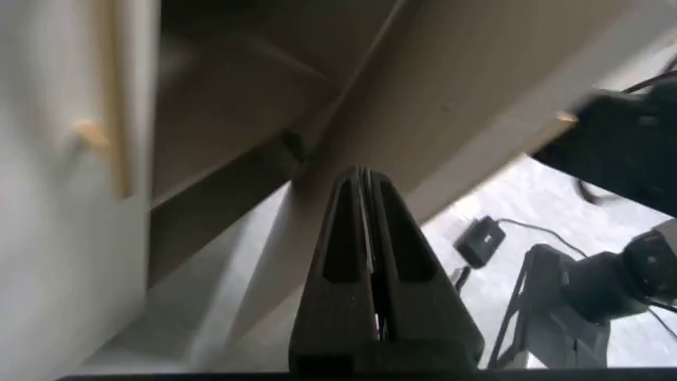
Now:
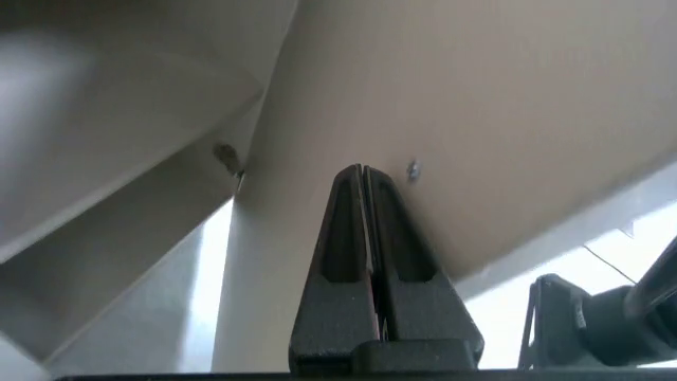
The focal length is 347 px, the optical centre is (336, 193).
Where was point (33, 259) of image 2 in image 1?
hidden
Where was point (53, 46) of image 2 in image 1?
[199, 36]
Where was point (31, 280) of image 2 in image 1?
hidden
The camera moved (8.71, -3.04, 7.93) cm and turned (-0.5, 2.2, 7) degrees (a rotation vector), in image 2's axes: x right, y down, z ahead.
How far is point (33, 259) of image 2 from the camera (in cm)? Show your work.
Match in image 1: hidden, so can't triangulate
Estimated depth: about 48.2 cm
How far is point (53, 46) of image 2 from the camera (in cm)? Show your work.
Match in image 1: (199, 36)
Lens distortion: small
Corrected for the turn = (199, 36) rotated by (0.5, -2.2, -7) degrees = (164, 49)
Parallax in x = 164 - 53 = 111 px
Pixels from centre = 164 - 336 = -172 px
Depth = (focal length * move right - pixels from centre * move ahead) / parallax = (347 * 8.71 - (-172) * 7.93) / 111 = (3022.37 - (-1363.96)) / 111 = 4386.33 / 111 = 39.5 cm
